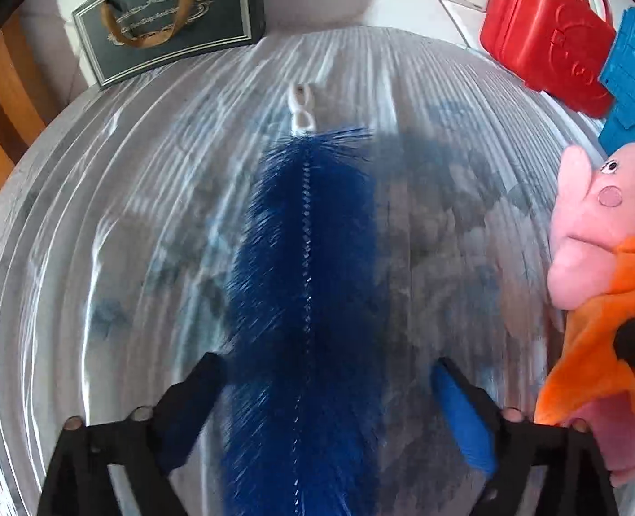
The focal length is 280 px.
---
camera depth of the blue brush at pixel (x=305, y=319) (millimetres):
121
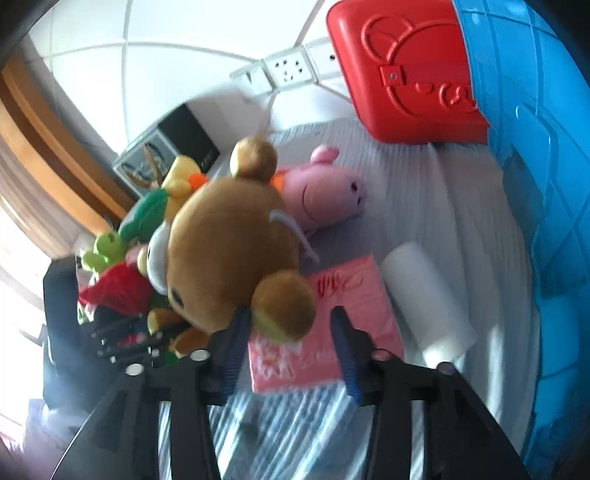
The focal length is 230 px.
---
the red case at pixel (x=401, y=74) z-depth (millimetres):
181
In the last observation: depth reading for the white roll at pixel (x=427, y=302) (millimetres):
136
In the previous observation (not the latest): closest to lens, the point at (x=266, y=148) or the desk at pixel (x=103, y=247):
desk at pixel (x=103, y=247)
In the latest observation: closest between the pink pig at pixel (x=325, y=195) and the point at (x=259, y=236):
point at (x=259, y=236)
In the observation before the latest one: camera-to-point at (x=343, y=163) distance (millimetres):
166
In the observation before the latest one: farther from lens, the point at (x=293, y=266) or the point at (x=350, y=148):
point at (x=350, y=148)
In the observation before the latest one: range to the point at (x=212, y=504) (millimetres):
79
